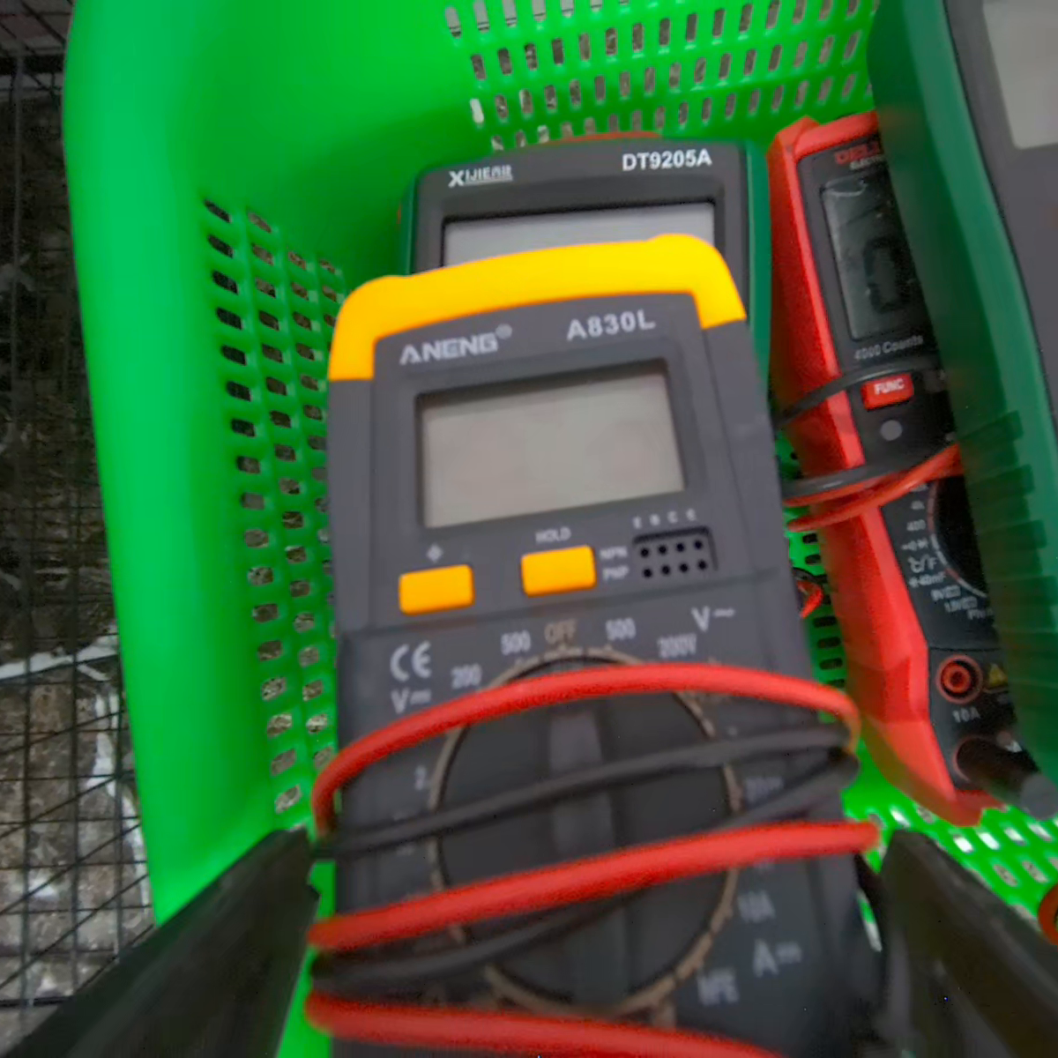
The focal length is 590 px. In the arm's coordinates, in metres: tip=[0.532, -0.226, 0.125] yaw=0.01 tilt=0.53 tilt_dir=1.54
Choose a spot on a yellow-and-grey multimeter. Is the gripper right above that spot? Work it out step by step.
Yellow-and-grey multimeter: at (555, 458)
Going straight down, the gripper lands at: (593, 863)
Offset right in the image: about -0.005 m
Offset up in the image: about 0.060 m
Image right, in the arm's axes = (cos(yaw), sin(yaw)) = (cos(0.01), sin(0.01)) = (1.000, 0.010)
Image up, in the arm's axes = (-sin(yaw), cos(yaw)) = (-0.010, 1.000)
Move = offset right * image right + offset up * image up = -0.005 * (1.000, 0.010) + 0.060 * (-0.010, 1.000) = (-0.006, 0.060) m
New position = tip + move = (0.532, -0.226) + (-0.006, 0.060) = (0.526, -0.166) m
Distance to move = sqrt((-0.006)^2 + 0.060^2) = 0.060 m
Lined up (within 0.02 m)? 0.060 >= 0.02, so no
